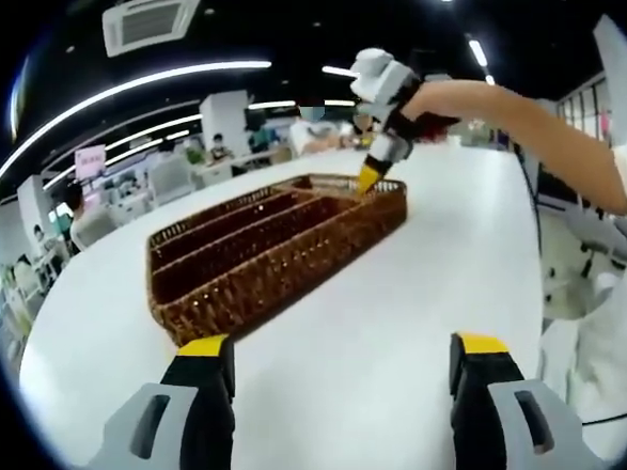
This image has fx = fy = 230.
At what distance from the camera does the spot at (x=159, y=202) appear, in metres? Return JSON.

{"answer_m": 1.859}

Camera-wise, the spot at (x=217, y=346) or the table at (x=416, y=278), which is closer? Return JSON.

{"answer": "spot at (x=217, y=346)"}

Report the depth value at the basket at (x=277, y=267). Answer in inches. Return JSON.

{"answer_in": 7.4}

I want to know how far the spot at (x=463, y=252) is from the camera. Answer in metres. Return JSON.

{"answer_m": 0.220}

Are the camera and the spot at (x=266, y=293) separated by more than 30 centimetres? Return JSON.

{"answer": false}

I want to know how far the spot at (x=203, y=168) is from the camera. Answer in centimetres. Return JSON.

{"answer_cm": 236.1}

